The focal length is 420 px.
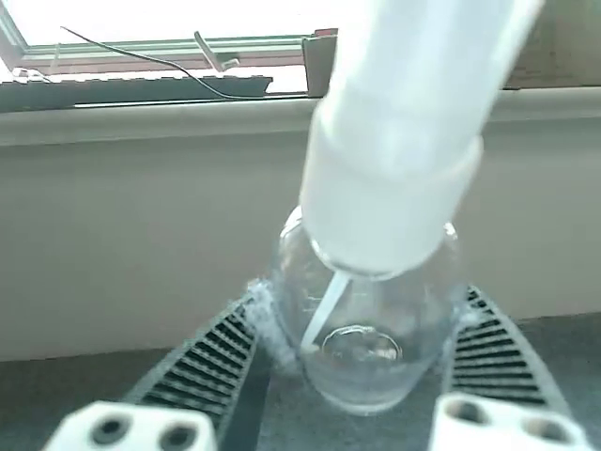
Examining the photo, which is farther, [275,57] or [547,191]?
[275,57]

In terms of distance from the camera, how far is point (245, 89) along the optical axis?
410mm

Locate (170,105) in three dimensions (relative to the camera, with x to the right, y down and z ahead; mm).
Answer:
(-119, -109, 390)

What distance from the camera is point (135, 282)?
18.18 inches

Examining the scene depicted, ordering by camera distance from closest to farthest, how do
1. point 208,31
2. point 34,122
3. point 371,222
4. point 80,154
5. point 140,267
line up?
point 371,222, point 34,122, point 80,154, point 140,267, point 208,31

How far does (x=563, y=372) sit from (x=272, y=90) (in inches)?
15.72

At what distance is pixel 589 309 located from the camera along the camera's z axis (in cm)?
51.0

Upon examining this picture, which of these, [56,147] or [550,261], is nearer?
[56,147]

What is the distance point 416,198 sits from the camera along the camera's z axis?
7.0 cm

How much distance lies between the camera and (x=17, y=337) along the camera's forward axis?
0.470 meters

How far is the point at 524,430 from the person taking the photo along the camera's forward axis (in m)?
0.066

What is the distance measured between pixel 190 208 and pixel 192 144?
6.6cm

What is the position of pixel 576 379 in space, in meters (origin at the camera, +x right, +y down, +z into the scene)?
(0.266, 0.148, 0.407)

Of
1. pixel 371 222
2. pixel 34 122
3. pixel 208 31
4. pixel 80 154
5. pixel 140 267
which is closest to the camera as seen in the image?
pixel 371 222

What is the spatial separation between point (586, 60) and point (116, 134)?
1.600ft

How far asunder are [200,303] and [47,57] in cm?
62.9

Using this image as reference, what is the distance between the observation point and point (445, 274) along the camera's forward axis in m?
0.098

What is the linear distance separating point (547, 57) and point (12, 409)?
64.8 cm

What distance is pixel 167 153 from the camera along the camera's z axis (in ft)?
1.389

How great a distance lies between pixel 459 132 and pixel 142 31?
872mm

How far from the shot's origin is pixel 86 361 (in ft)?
1.575

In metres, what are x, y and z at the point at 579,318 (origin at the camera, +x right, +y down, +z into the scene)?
(0.333, 0.111, 0.505)

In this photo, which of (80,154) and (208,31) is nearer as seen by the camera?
(80,154)
